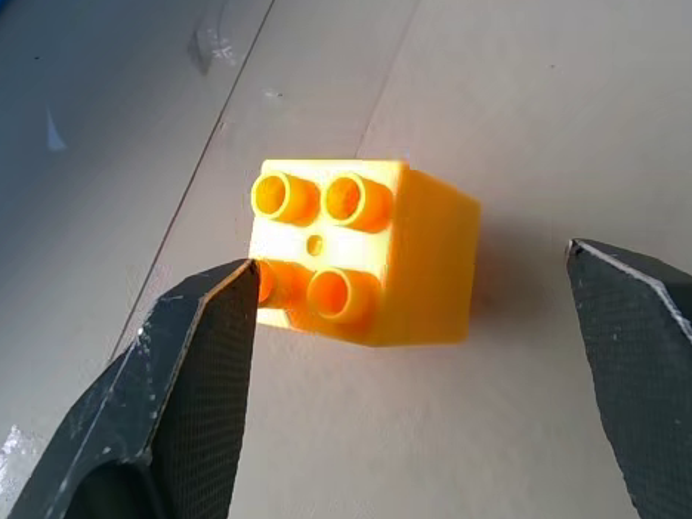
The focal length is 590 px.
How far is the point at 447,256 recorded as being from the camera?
4.30 inches

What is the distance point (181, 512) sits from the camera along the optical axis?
0.065m

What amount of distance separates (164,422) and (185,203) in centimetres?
8.8

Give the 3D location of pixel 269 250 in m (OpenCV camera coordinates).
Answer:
(-0.014, -0.002, 0.112)

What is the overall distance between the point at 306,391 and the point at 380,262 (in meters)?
0.042

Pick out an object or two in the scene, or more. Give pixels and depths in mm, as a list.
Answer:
- yellow cube [363,253]: 100 mm

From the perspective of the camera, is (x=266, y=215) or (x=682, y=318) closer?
(x=682, y=318)

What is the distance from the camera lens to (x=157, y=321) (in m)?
0.074

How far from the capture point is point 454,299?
0.365 ft

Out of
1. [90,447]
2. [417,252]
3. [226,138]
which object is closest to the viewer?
[90,447]

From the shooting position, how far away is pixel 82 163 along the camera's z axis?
0.151 m

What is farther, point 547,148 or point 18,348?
point 18,348

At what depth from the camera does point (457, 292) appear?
0.112m

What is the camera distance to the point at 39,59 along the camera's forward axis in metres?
0.160

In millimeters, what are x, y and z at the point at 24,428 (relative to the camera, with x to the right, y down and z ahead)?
(-79, 41, 145)

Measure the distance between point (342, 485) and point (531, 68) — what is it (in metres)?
0.097

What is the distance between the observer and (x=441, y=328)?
0.355ft

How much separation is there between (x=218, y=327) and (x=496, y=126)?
0.075 metres
